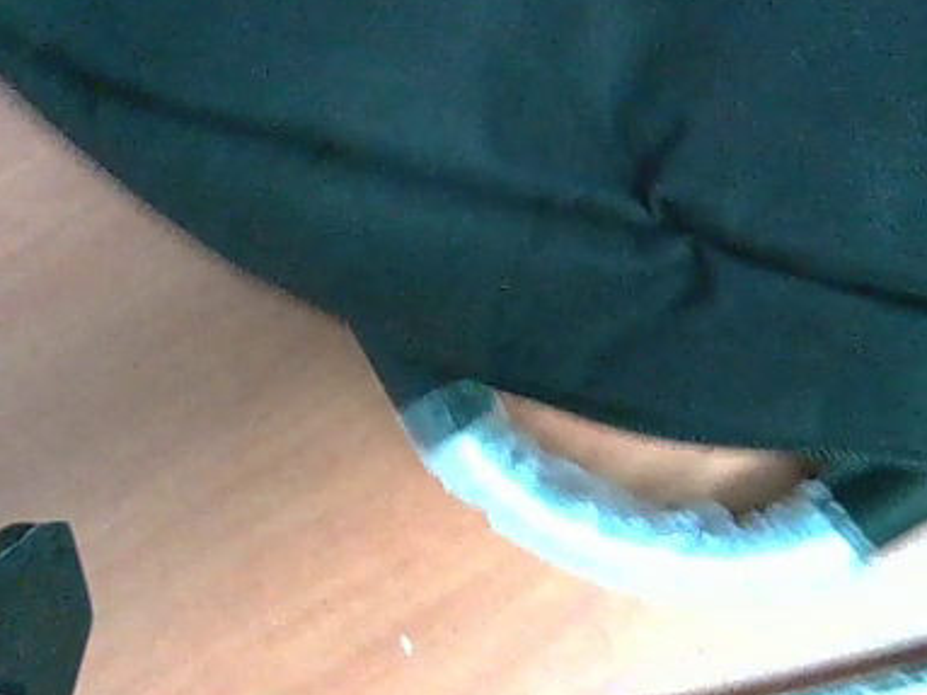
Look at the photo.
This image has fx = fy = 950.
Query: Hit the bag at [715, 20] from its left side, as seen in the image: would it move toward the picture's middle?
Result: no
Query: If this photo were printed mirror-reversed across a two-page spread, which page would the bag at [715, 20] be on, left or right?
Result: left
